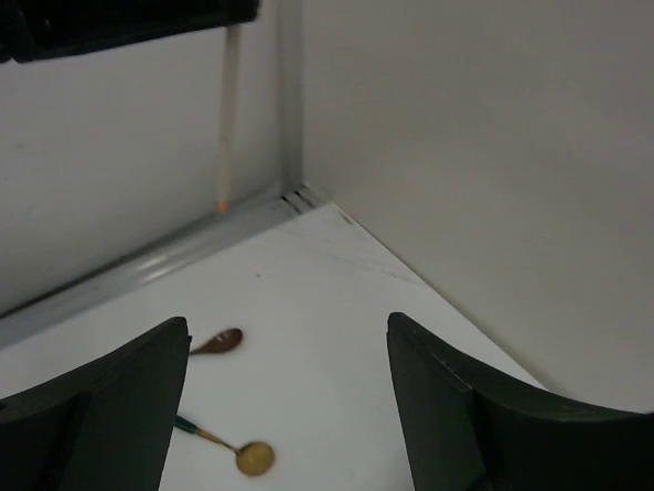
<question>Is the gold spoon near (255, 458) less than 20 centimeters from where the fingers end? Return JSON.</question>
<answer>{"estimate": false}</answer>
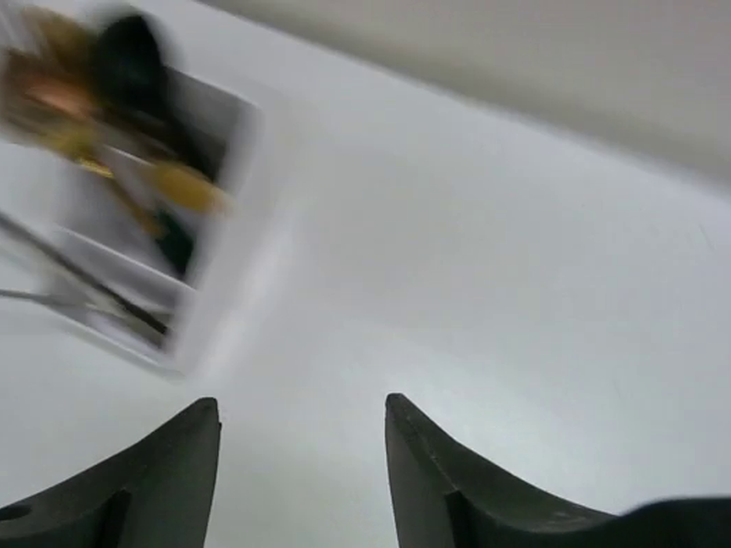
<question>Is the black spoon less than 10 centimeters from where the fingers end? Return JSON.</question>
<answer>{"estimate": false}</answer>
